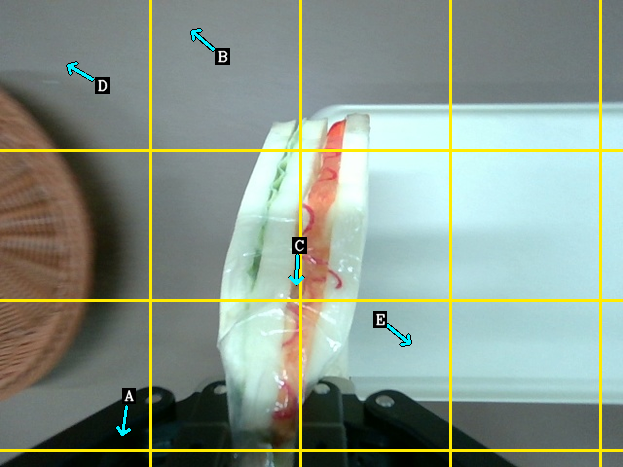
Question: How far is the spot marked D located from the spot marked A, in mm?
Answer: Somewhere around 338 mm.

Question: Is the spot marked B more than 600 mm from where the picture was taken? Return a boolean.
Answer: false

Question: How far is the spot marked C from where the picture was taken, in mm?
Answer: Somewhere near 125 mm.

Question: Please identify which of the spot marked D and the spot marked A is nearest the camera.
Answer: That's the spot marked A.

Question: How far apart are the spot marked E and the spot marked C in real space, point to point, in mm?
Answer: That's roughly 257 mm.

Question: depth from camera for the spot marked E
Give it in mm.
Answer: Close to 349 mm.

